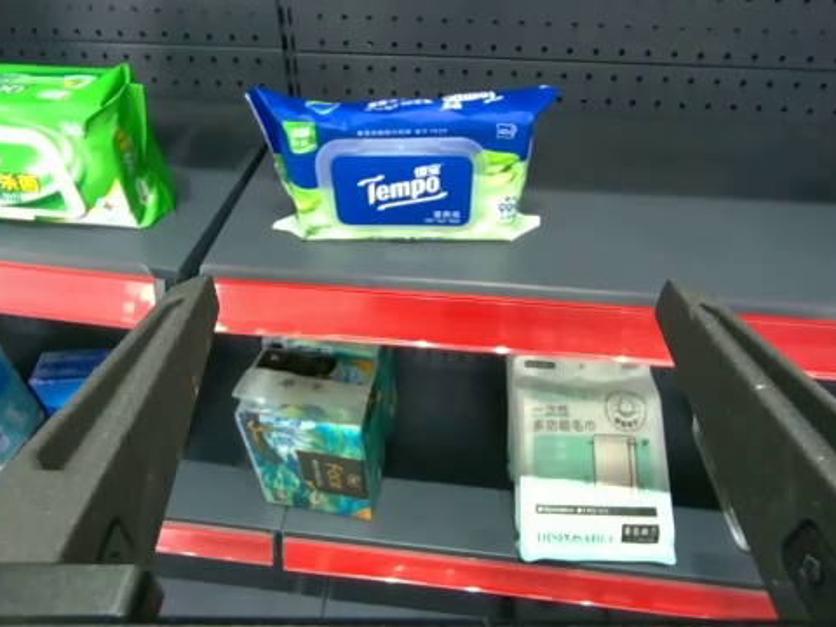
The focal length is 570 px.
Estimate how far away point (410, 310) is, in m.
0.402
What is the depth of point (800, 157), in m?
0.527
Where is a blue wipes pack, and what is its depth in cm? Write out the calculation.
Pixel: (401, 168)
Opposite edges: (276, 164), (528, 162)
Span in pixels = √((528 - 276)² + (164 - 162)²) = 252 px
Physical span ≈ 17.7 cm
Distance = focal length × physical span / span in pixels = 570 × 17.7 / 252 = 40.0 cm
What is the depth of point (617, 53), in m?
0.568
